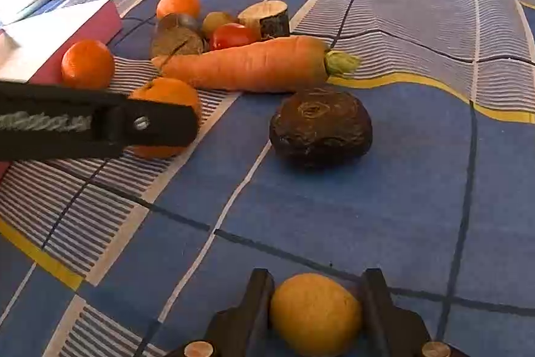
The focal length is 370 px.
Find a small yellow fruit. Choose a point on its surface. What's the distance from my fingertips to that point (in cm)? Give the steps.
Where the fingertips would meet: pixel (319, 283), depth ≈ 12.9 cm
Small yellow fruit: pixel (316, 317), depth ≈ 10.1 cm
Forward = object depth - fingertip depth = 10.1 - 12.9 = -2.8 cm
Right of the fingertips ≈ -0.1 cm
Down from the fingertips ≈ 0.2 cm
Distance = √(forward² + right² + down²) = √((-2.8)² + (-0.1)² + 0.2²) = 2.8 cm
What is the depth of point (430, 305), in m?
0.117
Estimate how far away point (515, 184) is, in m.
0.143
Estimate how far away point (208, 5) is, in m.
0.288
